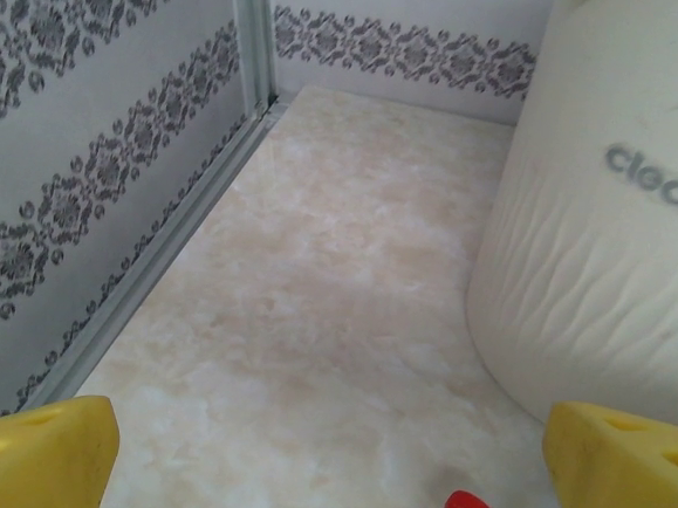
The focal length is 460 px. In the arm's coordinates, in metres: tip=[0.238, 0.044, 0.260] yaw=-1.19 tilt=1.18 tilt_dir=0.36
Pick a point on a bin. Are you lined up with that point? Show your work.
Bin: pixel (616, 239)
Going straight down, the gripper lands: below the picture
Offset right in the picture ≈ 0.138 m
Offset up in the picture ≈ 0.113 m
Picture right, in the arm's axes = (cos(yaw), sin(yaw)) = (cos(-1.19), sin(-1.19)) = (0.372, -0.928)
Picture up, in the arm's axes = (-sin(yaw), cos(yaw)) = (0.928, 0.372)
Move = offset right × picture right + offset up × picture up = 0.138 × (0.372, -0.928) + 0.113 × (0.928, 0.372) = (0.156, -0.086) m
New position = tip + move = (0.238, 0.044) + (0.156, -0.086) = (0.394, -0.042) m
Length of the move = √(0.156² + (-0.086)²) = 0.178 m
Lined up (within 0.02 m)? 0.178 ≥ 0.02, so no
